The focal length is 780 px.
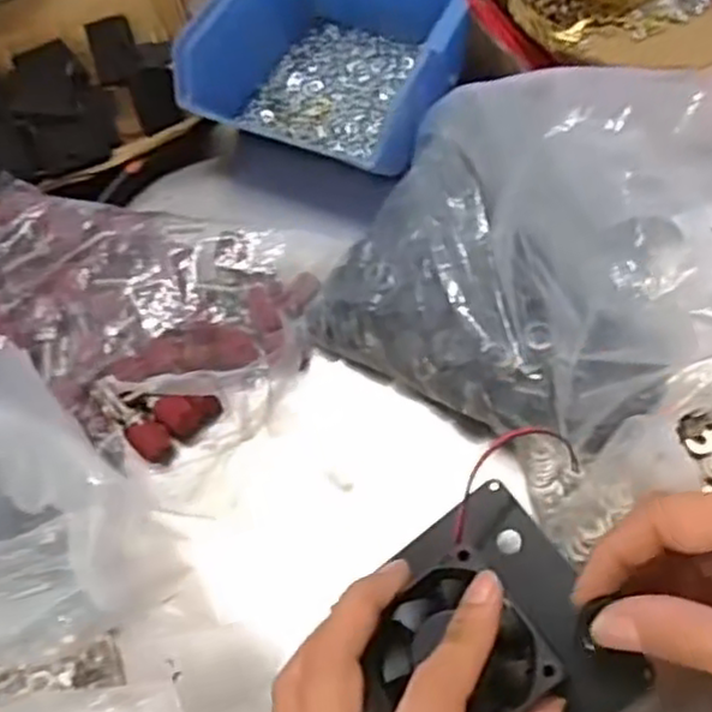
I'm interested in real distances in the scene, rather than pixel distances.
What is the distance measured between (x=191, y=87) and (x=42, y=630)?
285 millimetres

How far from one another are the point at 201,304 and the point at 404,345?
98 millimetres

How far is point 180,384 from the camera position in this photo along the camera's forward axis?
0.372 metres

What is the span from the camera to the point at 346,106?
1.532ft

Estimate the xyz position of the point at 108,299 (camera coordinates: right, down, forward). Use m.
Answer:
(-0.120, -0.027, 0.398)

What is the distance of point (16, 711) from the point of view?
0.299m

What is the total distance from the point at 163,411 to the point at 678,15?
36.6cm

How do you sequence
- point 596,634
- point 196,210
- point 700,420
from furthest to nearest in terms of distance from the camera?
1. point 196,210
2. point 700,420
3. point 596,634

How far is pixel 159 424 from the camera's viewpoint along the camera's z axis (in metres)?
0.376

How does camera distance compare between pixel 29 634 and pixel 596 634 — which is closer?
pixel 596 634

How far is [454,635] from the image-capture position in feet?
0.860

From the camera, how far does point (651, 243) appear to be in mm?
224

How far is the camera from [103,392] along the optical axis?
0.372 meters

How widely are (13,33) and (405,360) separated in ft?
0.949

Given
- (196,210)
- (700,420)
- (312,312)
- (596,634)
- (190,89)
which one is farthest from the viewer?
(196,210)

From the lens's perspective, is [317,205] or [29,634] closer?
[29,634]

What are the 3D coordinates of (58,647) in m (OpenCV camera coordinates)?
(-0.119, 0.118, 0.319)

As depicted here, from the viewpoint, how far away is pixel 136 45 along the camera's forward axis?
0.460 metres

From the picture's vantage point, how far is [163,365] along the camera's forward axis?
37.8cm

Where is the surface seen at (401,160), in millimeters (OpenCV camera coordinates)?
(24, -99, 407)

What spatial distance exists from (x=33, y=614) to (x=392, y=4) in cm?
37.4

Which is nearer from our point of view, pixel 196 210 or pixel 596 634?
pixel 596 634

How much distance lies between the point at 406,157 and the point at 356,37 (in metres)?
0.130
